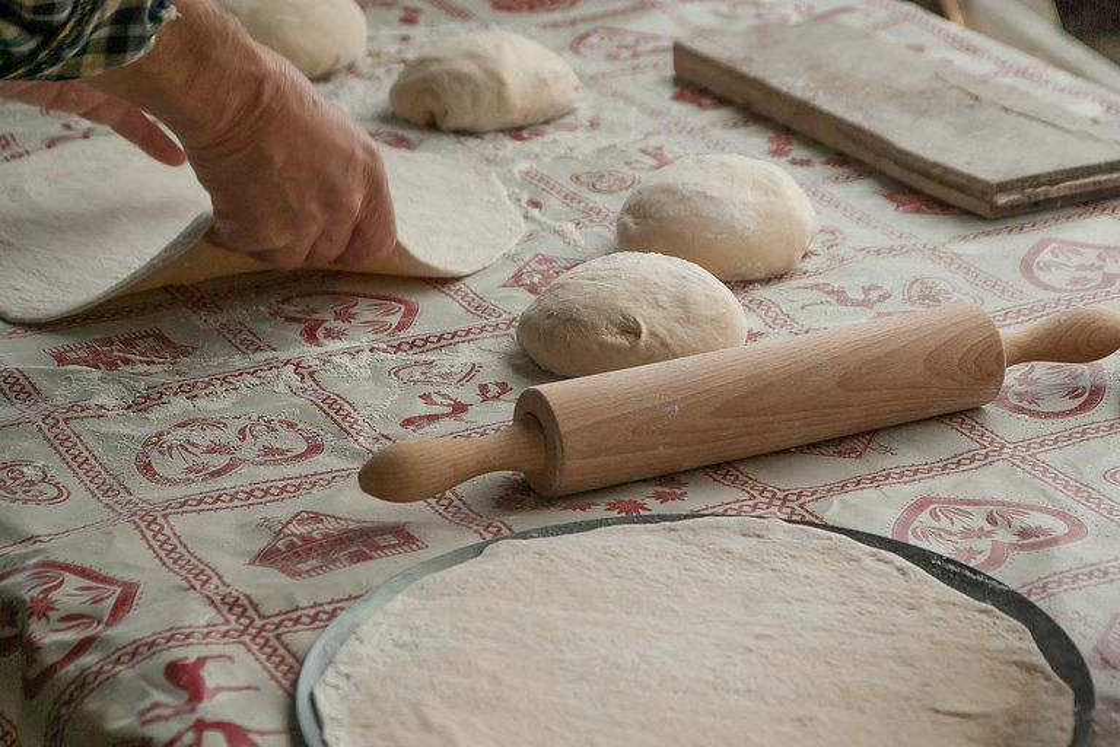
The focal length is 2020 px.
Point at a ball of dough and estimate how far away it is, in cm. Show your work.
Position in the image: (629, 314)
Edge pixels: (518, 329), (737, 302)
Apparent size = sqrt((737 - 518)^2 + (329 - 302)^2) = 221 px
Actual size: about 11.5 cm
Distance from the camera = focal length * actual size / apparent size = 2020 * 11.5 / 221 = 105.1 cm
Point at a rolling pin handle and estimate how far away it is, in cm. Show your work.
Position in the image: (451, 461)
Edge pixels: (358, 482), (543, 441)
Apparent size = sqrt((543 - 358)^2 + (482 - 441)^2) = 189 px
Actual size: about 8.6 cm
Distance from the camera = focal length * actual size / apparent size = 2020 * 8.6 / 189 = 91.9 cm
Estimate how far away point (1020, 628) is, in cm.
83.3
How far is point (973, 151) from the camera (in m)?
1.326
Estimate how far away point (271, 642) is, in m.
0.846
